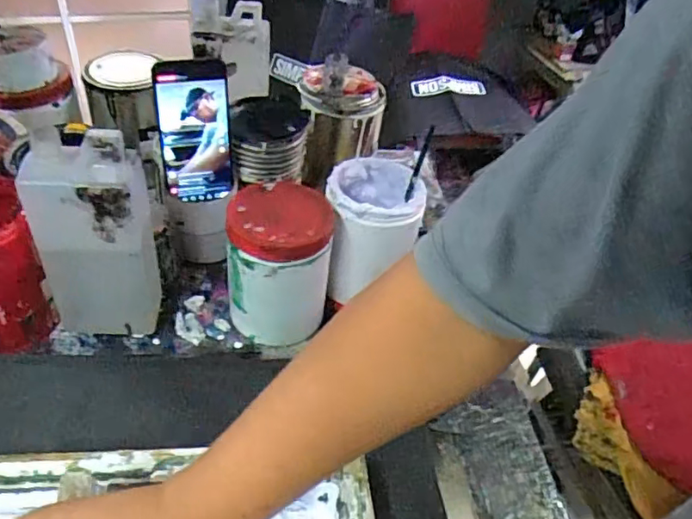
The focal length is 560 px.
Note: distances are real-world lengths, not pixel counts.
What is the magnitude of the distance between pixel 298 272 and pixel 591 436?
53.3 centimetres

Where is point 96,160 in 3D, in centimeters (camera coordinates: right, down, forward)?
(-21.0, -8.3, 45.7)

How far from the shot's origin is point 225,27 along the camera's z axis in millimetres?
693

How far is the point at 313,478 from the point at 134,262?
0.914 ft

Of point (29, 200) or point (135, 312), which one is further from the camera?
point (135, 312)

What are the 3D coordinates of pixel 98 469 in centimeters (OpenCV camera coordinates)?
(-20.2, 17.2, 44.2)

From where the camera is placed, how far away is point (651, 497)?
754 millimetres

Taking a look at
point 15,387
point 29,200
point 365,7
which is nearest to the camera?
point 29,200

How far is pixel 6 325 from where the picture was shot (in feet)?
1.661

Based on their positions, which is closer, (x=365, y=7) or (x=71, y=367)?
(x=71, y=367)

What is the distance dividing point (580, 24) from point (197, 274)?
1.813 metres

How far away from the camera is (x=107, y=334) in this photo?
1.862 ft

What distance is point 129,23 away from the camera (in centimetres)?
205.1

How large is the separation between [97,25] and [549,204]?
7.081 ft

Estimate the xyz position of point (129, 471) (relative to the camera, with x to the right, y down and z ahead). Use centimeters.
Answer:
(-17.8, 17.4, 44.6)

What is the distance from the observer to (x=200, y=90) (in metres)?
0.574

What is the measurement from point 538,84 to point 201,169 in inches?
72.14

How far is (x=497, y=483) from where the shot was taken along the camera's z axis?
53.0 centimetres

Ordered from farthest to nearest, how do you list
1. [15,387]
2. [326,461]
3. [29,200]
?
[15,387], [29,200], [326,461]

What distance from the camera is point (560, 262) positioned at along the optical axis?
284 mm

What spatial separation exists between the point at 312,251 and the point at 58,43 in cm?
177.3

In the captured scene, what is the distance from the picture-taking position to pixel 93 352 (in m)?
0.550

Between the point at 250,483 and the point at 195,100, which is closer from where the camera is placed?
the point at 250,483
